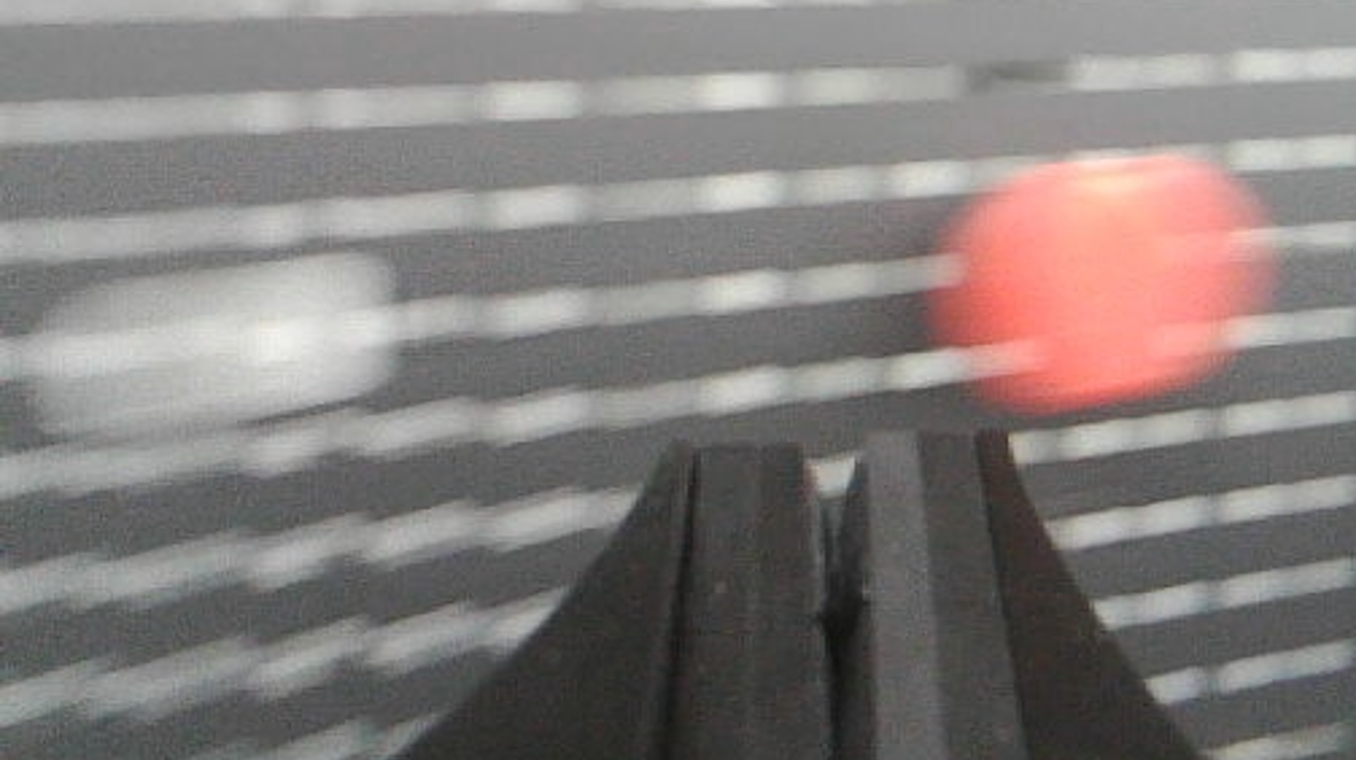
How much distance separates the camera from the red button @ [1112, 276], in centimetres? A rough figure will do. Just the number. 20
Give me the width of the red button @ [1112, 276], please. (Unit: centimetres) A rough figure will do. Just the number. 4
